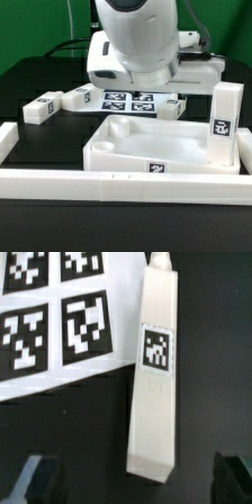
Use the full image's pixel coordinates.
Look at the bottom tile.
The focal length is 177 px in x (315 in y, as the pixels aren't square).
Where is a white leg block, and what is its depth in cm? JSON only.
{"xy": [154, 376], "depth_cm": 13.2}
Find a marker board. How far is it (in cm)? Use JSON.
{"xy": [56, 319], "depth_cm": 18.3}
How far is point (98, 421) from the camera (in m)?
0.15
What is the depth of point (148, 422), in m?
0.12
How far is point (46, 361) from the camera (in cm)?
16.8
